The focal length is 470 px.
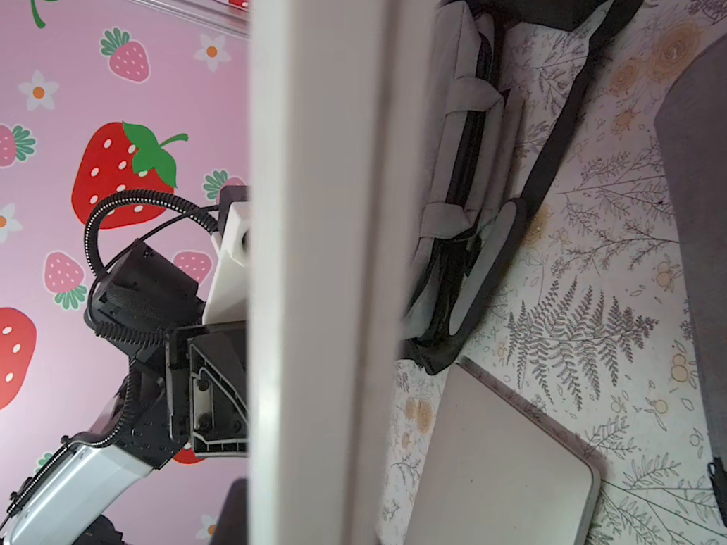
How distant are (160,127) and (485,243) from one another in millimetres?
576

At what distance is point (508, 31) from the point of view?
2.010 feet

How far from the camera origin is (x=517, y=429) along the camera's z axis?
1.482 feet

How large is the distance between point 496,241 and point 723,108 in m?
0.235

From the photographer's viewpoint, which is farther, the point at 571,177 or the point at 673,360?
the point at 571,177

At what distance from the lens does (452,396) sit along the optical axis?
0.558 metres

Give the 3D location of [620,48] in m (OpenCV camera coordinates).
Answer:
(0.219, -0.184, 0.441)

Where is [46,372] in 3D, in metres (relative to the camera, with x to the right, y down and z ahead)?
(-0.552, 0.163, 0.758)

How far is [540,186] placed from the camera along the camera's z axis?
0.500 meters

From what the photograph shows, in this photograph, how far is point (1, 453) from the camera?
2.456 feet

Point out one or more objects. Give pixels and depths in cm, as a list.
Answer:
- silver laptop [486,512]: 46.7 cm
- light grey laptop bag [466,177]: 54.9 cm

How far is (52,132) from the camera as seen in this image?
719 mm

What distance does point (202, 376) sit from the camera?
0.269 m

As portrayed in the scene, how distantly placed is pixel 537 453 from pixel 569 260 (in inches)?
6.09

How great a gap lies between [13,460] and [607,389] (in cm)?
89.4

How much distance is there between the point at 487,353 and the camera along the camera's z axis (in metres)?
0.530

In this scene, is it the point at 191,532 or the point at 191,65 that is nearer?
the point at 191,65

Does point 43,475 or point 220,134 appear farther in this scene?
point 220,134
